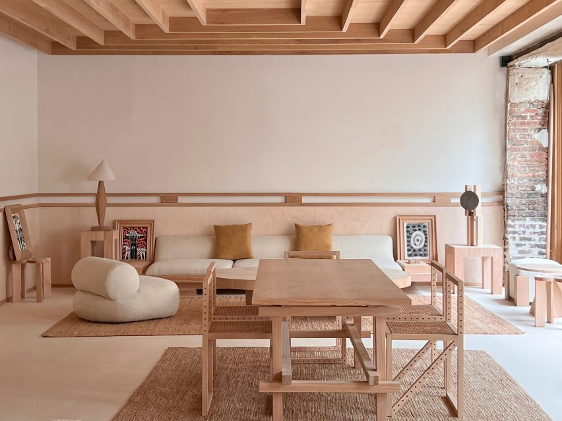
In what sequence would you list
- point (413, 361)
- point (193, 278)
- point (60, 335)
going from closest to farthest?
point (413, 361), point (60, 335), point (193, 278)

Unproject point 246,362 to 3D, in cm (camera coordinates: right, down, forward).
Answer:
(-27, 119, 486)

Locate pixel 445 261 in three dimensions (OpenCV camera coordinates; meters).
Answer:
(2.06, 0.65, 7.78)

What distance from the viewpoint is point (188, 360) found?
16.0 feet

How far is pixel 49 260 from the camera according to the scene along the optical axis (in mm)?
7238

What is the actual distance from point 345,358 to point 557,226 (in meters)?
4.03

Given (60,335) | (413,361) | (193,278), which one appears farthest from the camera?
(193,278)

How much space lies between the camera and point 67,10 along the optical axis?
19.9 feet

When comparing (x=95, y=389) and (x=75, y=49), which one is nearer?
(x=95, y=389)

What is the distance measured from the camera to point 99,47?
7598 mm

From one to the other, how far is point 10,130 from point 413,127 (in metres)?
4.91

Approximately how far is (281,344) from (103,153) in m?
5.12

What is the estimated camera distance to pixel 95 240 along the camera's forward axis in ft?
24.6

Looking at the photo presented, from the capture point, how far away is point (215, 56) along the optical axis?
7938mm

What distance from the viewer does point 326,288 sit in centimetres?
359

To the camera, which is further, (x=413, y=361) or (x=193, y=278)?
(x=193, y=278)

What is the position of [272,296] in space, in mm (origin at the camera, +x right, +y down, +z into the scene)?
(-44, 465, 3334)

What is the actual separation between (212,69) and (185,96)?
0.49 metres

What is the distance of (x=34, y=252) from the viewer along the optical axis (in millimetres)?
7879

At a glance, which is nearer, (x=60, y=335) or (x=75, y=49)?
(x=60, y=335)

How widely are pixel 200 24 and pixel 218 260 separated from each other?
274 cm

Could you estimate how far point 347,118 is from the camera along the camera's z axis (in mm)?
7988

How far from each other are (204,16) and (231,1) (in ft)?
1.13
